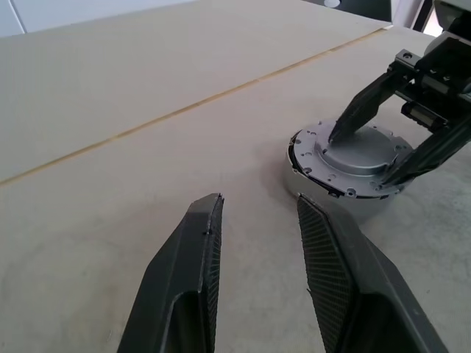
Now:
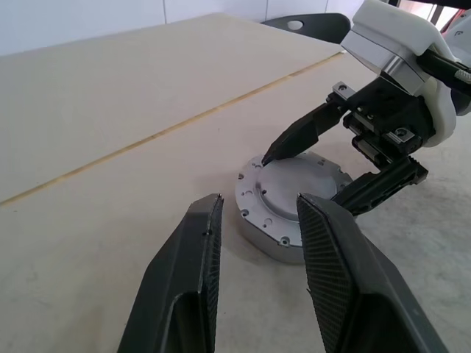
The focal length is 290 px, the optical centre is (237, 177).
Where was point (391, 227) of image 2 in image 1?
[436, 196]
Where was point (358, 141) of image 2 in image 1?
[413, 107]
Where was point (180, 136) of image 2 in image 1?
[224, 105]
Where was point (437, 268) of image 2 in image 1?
out of view
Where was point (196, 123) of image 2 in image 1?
[239, 93]
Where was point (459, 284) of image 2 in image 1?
out of view
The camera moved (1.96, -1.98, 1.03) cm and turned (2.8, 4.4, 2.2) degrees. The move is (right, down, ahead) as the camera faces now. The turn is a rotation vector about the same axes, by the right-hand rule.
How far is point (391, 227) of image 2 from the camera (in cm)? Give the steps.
In image 1: (436, 196)
Lens distortion: small
Corrected for the turn = (436, 196) rotated by (-2.8, -4.4, -2.2) degrees = (406, 202)
Parallax in y = 202 - 227 = -25 px
Pixels from centre = 202 - 177 = 25 px
Depth = (focal length * move down - pixels from centre * move ahead) / parallax = (290 * (-1.98) - 25 * 1.03) / (-25) = (-574.2 - 25.75) / (-25) = -599.95 / (-25) = 24.0 cm
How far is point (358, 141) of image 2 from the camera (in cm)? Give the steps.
In image 1: (413, 107)
Lens distortion: small
Corrected for the turn = (413, 107) rotated by (-2.8, -4.4, -2.2) degrees = (380, 118)
Parallax in y = 118 - 141 = -23 px
Pixels from centre = 118 - 177 = -59 px
Depth = (focal length * move down - pixels from centre * move ahead) / parallax = (290 * (-1.98) - (-59) * 1.03) / (-23) = (-574.2 - (-60.77)) / (-23) = -513.43 / (-23) = 22.3 cm
